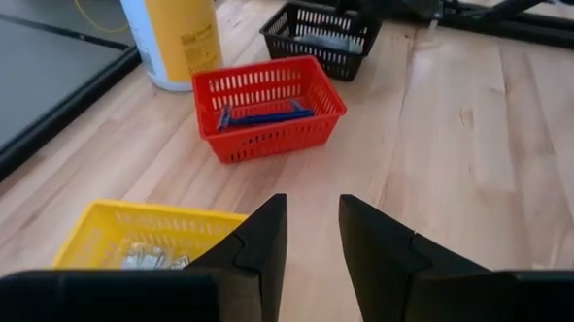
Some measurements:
> Quick check: fingertips to the red bin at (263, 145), along the approach axis, how far? Measure in centimetres. Return JSON.
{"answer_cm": 22.7}
> Check: the red bin lies to the left of the end effector? Return JSON.
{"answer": true}
